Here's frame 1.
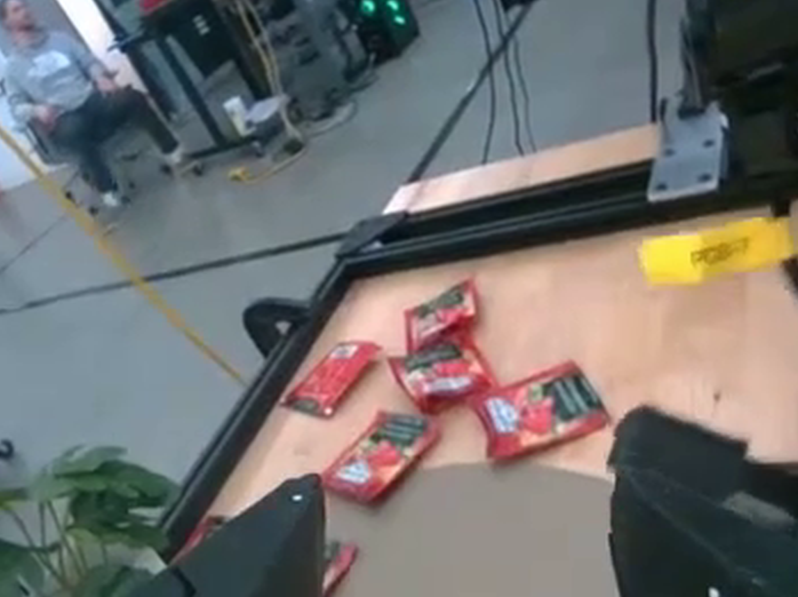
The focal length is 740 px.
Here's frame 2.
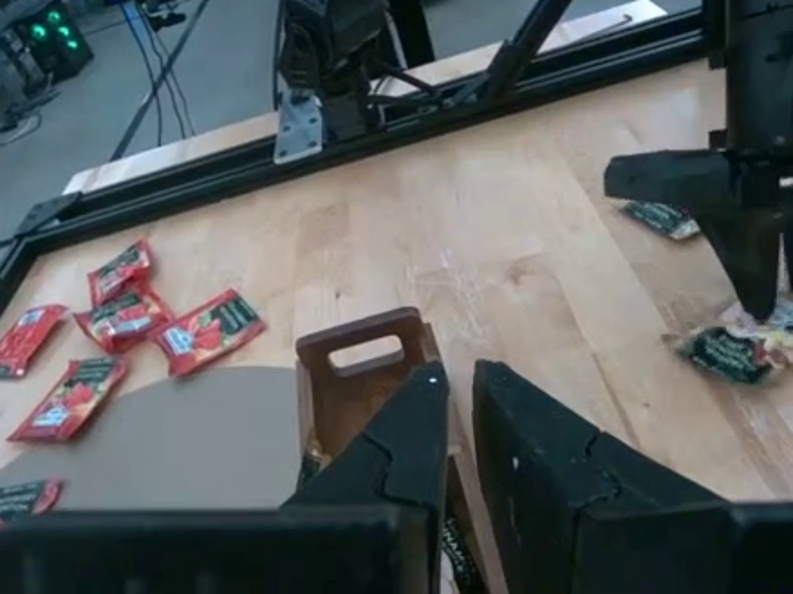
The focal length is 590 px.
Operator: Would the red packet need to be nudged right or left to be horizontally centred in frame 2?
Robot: right
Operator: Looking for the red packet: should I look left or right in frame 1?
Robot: right
